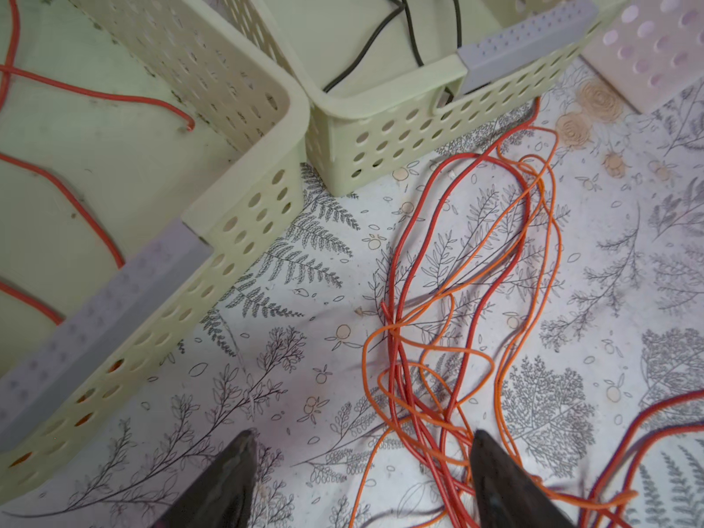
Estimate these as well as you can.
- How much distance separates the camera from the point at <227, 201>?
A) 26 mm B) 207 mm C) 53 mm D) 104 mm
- D
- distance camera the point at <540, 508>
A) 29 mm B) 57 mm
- B
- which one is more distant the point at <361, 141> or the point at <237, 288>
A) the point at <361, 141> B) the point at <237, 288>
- B
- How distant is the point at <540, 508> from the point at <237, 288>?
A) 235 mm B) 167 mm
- B
